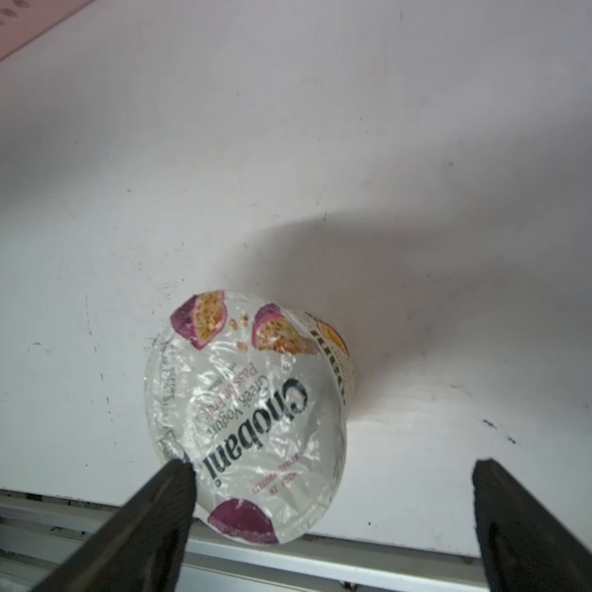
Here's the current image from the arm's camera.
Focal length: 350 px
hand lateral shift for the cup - 3 cm to the left
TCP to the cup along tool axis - 4 cm
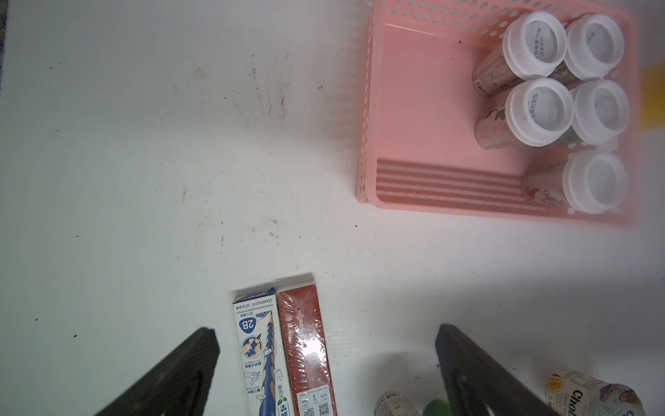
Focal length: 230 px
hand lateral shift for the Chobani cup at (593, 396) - 33 cm to the right
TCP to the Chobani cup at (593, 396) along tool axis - 10 cm
